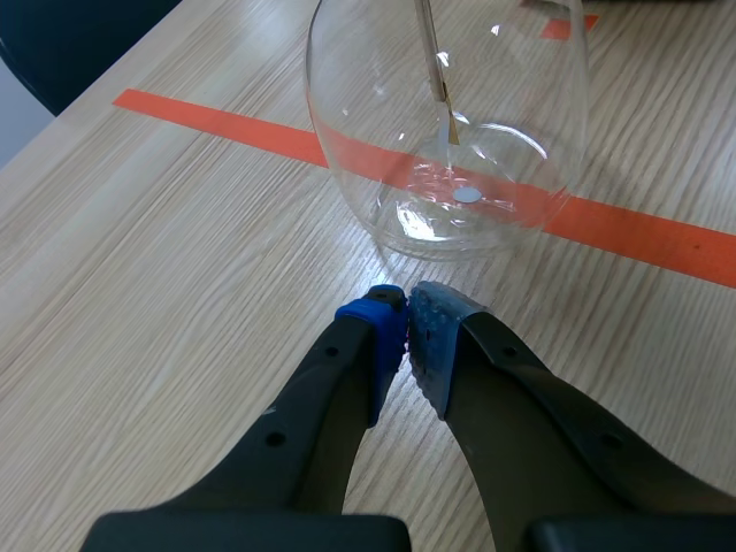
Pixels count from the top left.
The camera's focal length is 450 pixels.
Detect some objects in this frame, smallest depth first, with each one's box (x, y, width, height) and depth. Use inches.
orange tape strip: [114, 90, 622, 198]; 6.0 in
clear glass bowl: [306, 0, 282, 259]; 8.2 in
orange tape strip: [540, 15, 59, 25]; 9.1 in
black chair: [0, 0, 181, 115]; 16.5 in

